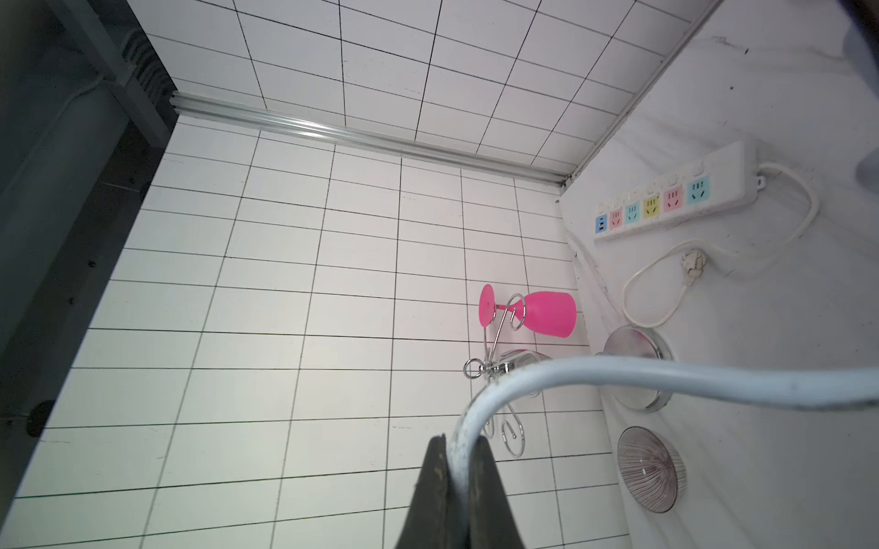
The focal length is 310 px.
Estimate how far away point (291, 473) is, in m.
0.476
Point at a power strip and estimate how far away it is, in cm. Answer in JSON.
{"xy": [715, 184], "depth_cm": 44.0}
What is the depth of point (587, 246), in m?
0.731
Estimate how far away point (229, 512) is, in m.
0.437
